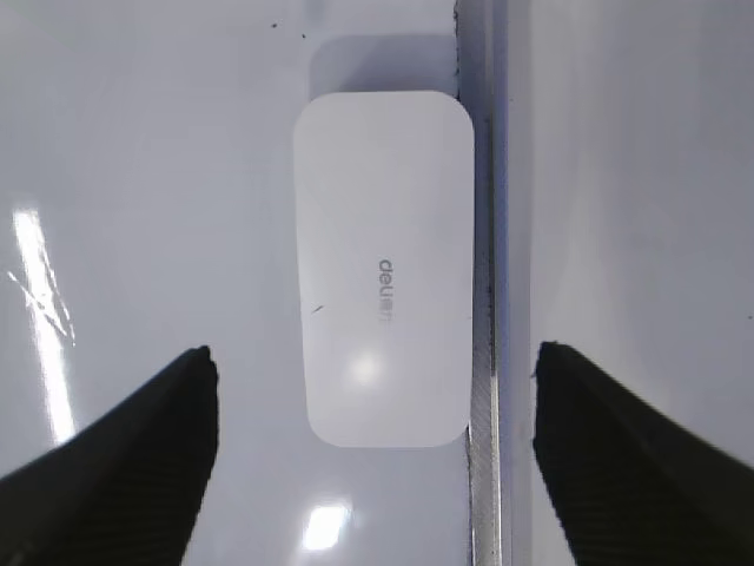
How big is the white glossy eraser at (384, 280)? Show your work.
True span ≈ 13.4 cm
Edge pixels: (384, 92), (384, 446)
Span in the image = 446 - 92 = 354 px
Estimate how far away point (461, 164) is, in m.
0.196
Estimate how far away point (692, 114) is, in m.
0.227
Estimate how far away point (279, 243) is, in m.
0.237
